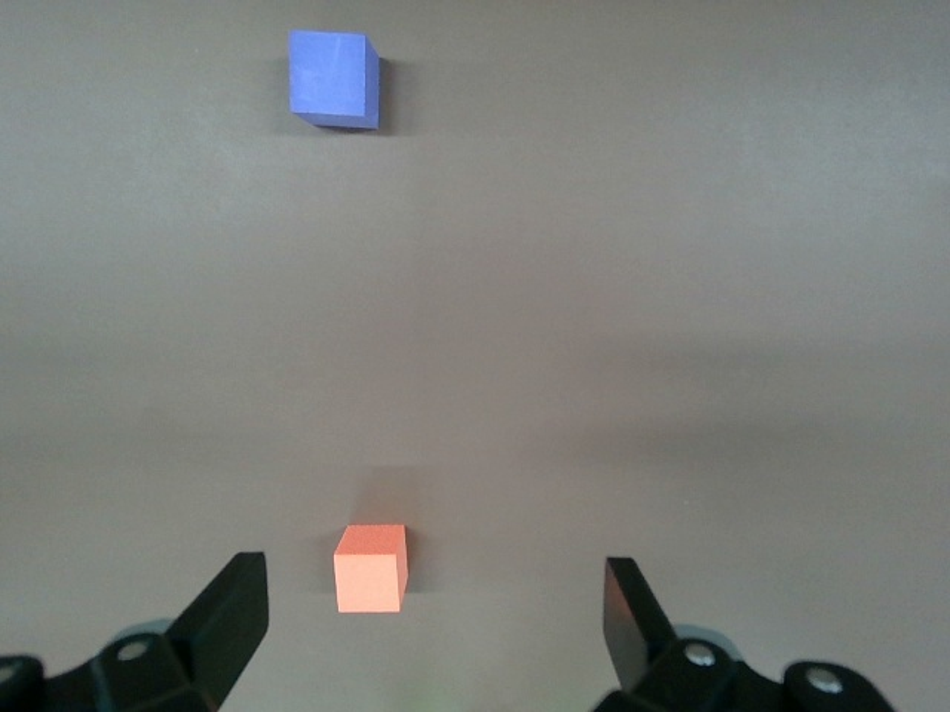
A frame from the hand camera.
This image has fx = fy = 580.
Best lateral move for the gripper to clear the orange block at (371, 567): right.
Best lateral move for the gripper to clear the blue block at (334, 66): right.
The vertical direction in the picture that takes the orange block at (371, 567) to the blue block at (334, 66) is up.
